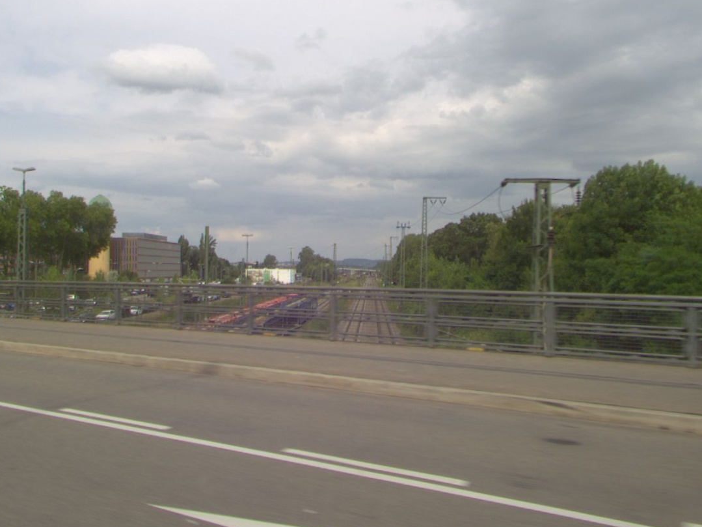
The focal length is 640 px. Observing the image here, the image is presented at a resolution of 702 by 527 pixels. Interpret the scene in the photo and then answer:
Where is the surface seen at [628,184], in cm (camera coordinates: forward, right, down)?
(5709, 2370, -657)

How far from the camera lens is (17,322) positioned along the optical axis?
52.4 feet

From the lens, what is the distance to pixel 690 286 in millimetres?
41940

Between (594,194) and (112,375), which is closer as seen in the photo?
(112,375)

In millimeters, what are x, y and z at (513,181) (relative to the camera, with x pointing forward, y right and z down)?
(22873, 5622, -2759)

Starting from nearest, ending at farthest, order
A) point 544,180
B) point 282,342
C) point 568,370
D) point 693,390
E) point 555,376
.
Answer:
point 693,390 → point 555,376 → point 568,370 → point 282,342 → point 544,180

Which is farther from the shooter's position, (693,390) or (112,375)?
(112,375)

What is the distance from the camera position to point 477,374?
9362 mm

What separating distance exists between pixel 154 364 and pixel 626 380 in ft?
23.1

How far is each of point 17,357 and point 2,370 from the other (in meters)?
1.60

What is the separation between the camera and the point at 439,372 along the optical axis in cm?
946

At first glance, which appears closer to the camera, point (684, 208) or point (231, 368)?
point (231, 368)

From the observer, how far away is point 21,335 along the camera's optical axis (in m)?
13.0

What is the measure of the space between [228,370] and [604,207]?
5337cm

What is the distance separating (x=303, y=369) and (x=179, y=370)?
6.80 feet

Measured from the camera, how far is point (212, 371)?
9620 mm

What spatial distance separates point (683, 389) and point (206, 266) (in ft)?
223

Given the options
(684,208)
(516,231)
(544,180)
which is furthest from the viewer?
(516,231)

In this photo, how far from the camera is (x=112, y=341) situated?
40.1 feet

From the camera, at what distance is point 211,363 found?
9.79 metres

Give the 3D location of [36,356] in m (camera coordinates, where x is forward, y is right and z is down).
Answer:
(11.18, -5.72, 1.62)

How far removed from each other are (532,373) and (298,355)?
373cm

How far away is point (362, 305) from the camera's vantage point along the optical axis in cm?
1244
